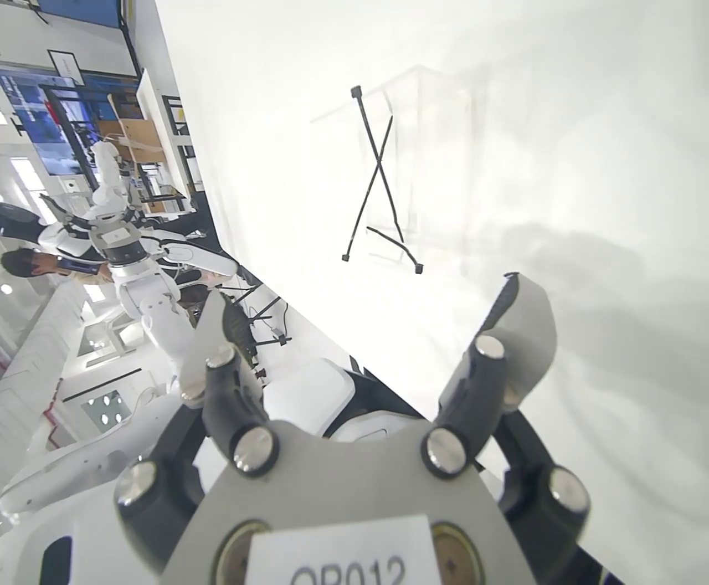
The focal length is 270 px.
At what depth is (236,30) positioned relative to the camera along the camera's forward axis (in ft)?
0.95

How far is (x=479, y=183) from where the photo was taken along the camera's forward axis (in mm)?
138

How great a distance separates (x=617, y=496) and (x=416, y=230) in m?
0.18

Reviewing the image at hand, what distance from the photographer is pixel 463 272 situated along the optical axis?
0.16m

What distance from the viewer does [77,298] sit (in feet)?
13.29

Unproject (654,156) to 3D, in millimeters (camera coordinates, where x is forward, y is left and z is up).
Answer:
(89, -106, 44)

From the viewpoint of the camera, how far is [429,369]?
0.21 meters

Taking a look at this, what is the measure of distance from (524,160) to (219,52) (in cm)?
43.8

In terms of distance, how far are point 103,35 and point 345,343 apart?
247.13 inches

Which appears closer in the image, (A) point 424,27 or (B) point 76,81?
(A) point 424,27

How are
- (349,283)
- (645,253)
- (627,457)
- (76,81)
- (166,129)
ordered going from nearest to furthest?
(645,253) < (627,457) < (349,283) < (166,129) < (76,81)

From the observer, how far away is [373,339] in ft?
0.86

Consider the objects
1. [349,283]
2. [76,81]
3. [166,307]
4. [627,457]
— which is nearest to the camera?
[627,457]

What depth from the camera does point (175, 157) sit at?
130.9 cm

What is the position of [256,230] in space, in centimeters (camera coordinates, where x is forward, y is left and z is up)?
(44.8, 18.4, 9.0)

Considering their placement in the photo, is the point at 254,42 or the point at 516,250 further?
the point at 254,42

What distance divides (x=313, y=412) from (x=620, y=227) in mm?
523

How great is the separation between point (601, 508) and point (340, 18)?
0.35m

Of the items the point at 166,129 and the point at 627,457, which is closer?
the point at 627,457

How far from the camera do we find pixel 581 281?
0.12 m

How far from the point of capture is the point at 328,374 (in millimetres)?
581

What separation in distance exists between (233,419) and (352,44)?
23.3 centimetres

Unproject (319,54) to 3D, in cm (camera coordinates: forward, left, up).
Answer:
(20.2, 3.3, 18.5)
